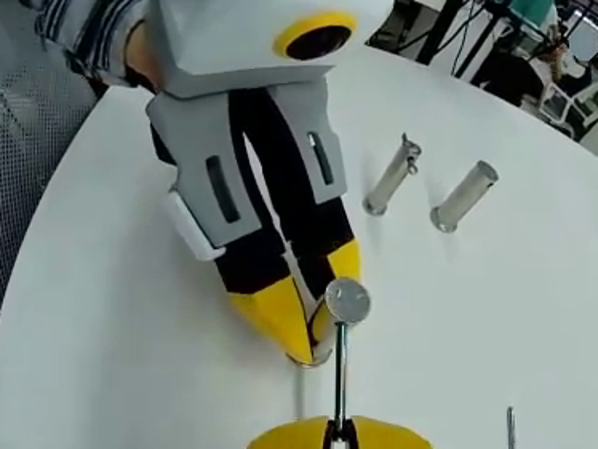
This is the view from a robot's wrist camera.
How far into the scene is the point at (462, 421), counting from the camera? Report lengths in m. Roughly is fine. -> Around 0.17 m.
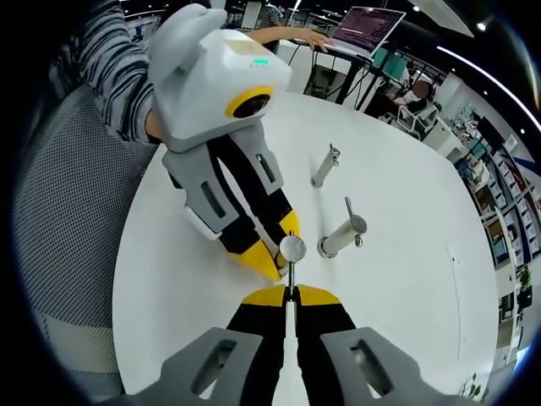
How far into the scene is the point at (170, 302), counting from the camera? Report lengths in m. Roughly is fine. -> Around 0.13 m.
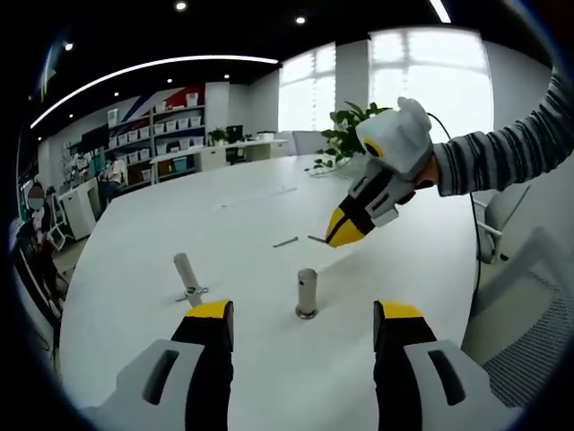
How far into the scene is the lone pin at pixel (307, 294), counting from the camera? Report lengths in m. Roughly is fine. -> Around 0.19 m.
